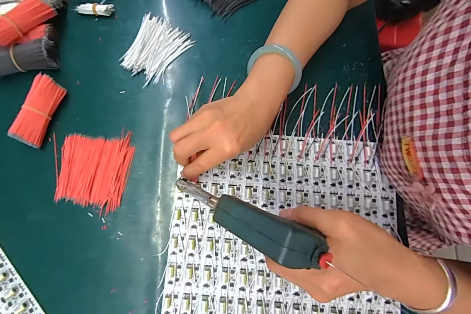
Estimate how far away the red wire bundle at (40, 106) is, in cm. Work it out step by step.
Opposite edges: (53, 79), (22, 142)
Real span ~ 9.2 cm
Span in the image = sqrt((53 - 22)**2 + (142 - 79)**2) = 70 px
Focal length ~ 240 px
Depth = focal length * real span / span in the image = 240 * 9.2 / 70 = 31.5 cm
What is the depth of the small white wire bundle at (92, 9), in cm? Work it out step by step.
Opposite edges: (74, 8), (115, 10)
Real span ~ 6.0 cm
Span in the image = sqrt((115 - 74)**2 + (10 - 8)**2) = 41 px
Depth = focal length * real span / span in the image = 240 * 6.0 / 41 = 35.1 cm
